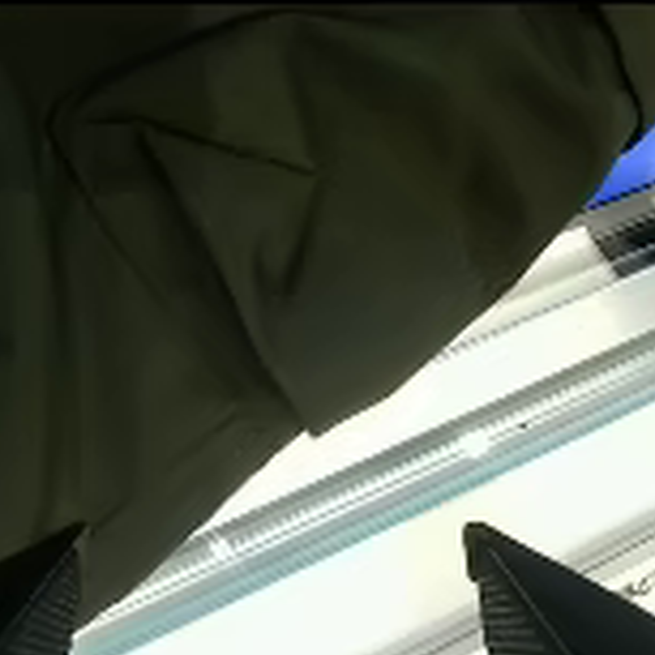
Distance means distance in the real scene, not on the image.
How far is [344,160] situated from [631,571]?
208mm

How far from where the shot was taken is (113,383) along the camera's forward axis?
1.004 ft

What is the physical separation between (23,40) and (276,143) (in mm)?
77

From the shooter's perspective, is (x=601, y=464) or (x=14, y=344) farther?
(x=601, y=464)

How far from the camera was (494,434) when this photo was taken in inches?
14.86

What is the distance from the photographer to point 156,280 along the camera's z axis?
0.306 meters

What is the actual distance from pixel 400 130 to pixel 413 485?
0.125 m

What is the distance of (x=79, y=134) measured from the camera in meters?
0.289

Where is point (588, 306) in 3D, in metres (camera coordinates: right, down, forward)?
(0.096, -0.008, 0.386)

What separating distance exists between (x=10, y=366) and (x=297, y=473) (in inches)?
4.19

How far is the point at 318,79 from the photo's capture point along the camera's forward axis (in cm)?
31.3

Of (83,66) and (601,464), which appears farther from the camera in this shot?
(601,464)

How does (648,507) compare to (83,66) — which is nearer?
(83,66)

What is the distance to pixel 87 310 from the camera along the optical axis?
0.982ft

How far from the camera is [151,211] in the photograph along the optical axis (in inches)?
11.86

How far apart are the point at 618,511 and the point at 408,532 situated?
3.58 inches

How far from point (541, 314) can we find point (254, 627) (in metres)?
0.152

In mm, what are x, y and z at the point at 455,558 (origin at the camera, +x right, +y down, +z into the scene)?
(47, 85, 377)

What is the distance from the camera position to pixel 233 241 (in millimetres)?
309

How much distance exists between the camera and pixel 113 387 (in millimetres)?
306

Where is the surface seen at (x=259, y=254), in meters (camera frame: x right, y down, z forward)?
(-0.021, -0.022, 0.314)
